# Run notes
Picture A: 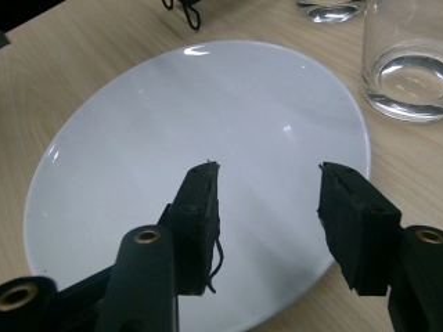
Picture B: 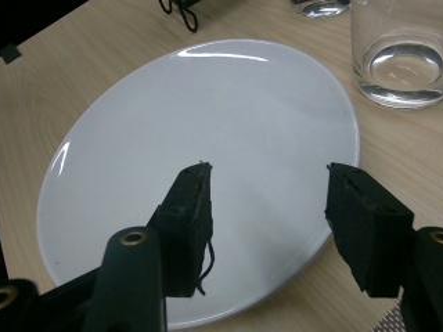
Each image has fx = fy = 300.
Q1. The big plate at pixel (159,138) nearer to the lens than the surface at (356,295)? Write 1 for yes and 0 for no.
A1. 0

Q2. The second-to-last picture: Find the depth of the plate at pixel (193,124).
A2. Close to 213 millimeters.

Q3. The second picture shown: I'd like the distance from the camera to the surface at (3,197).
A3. Close to 251 millimeters.

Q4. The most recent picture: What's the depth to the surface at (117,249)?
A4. 66 millimeters.

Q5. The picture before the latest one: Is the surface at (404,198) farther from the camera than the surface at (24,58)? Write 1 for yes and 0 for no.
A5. 0

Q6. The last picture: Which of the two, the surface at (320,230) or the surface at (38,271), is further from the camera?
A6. It would be the surface at (38,271).

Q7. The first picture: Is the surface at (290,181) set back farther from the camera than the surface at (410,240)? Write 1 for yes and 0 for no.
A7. 1

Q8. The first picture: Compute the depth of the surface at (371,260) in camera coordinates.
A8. 69 millimeters from the camera.

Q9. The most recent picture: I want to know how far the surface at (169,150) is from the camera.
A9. Estimated at 215 millimeters.

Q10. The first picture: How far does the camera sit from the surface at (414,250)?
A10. Roughly 60 millimeters.

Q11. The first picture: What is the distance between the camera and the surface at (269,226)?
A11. Its depth is about 156 millimeters.

